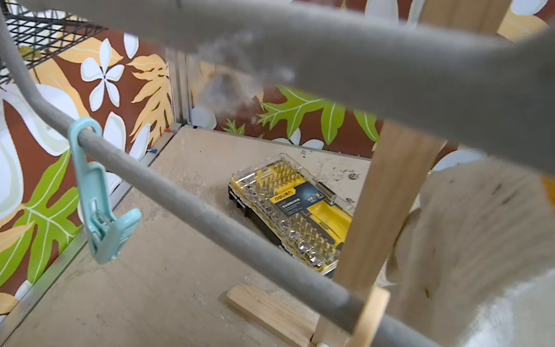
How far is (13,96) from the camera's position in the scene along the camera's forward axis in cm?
30.2

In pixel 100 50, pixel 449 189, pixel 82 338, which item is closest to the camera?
pixel 449 189

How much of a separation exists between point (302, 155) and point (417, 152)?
1.406ft

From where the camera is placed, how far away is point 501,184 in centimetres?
13.8

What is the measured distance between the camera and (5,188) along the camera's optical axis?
304 mm

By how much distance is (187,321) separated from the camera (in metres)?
0.35

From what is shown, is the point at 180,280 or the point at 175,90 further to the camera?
the point at 175,90

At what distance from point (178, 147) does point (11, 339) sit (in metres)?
0.39

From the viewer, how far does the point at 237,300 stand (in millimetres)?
366

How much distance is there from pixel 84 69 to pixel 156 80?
0.20 meters

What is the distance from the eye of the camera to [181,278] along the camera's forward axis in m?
0.39

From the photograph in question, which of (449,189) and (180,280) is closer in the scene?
(449,189)

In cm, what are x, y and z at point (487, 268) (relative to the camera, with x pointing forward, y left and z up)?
(13.4, -7.1, -3.2)

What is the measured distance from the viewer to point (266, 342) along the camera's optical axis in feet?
1.13

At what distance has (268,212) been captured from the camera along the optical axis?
44.3 centimetres

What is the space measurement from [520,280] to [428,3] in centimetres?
10.0

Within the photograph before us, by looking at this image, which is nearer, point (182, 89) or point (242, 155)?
point (242, 155)

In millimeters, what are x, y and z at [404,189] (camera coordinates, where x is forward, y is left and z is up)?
(199, -65, -9)

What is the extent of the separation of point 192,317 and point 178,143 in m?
0.35

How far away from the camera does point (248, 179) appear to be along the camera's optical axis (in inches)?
19.44

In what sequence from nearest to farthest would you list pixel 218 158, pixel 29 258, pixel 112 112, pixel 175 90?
pixel 29 258 < pixel 112 112 < pixel 218 158 < pixel 175 90

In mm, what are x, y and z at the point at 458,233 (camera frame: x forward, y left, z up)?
(153, -71, -24)

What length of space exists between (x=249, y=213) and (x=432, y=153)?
316 millimetres
